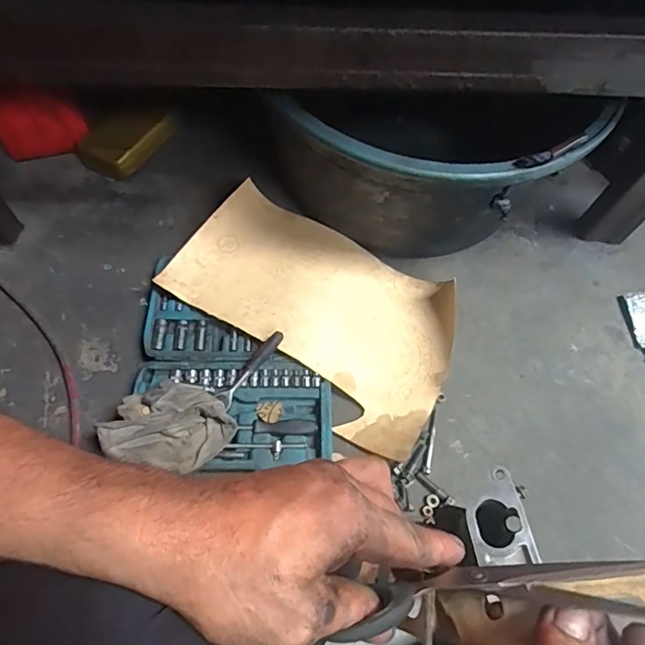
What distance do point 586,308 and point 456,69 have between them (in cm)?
47.6

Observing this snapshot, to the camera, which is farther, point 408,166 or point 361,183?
point 361,183

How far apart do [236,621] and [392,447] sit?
19.99 inches

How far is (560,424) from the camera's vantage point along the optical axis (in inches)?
28.31

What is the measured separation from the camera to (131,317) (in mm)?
794

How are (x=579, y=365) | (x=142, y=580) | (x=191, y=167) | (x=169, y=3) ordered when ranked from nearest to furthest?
(x=142, y=580) < (x=169, y=3) < (x=579, y=365) < (x=191, y=167)

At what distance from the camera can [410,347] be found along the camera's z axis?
0.768m

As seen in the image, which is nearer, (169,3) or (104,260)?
(169,3)

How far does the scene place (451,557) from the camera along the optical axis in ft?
0.795

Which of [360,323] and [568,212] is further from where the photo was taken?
[568,212]

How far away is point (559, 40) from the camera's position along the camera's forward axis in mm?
536

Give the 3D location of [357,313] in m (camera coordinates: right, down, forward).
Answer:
(0.057, -0.014, 0.779)

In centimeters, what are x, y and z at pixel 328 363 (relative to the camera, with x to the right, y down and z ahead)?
(0.9, 6.2, 72.6)

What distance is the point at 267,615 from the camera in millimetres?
190

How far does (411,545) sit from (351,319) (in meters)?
0.557

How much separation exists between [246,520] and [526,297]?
2.464ft

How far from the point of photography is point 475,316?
0.806m

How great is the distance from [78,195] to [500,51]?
30.23 inches

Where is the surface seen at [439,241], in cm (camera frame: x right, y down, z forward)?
(19.3, -13.4, 79.9)

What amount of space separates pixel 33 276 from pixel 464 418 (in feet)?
2.461

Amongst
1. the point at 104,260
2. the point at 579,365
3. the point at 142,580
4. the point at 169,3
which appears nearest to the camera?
the point at 142,580

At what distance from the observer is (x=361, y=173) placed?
0.664 metres

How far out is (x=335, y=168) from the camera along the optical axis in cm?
68.0
